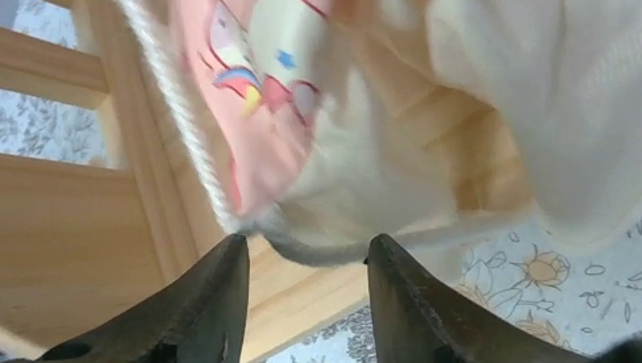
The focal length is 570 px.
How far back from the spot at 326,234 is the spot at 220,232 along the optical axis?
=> 5.1 in
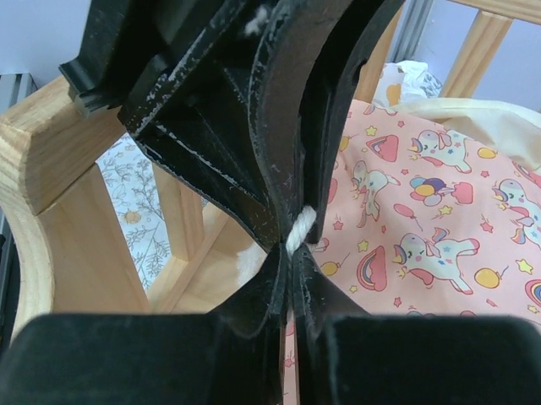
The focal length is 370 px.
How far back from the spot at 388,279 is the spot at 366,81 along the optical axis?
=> 4.3 in
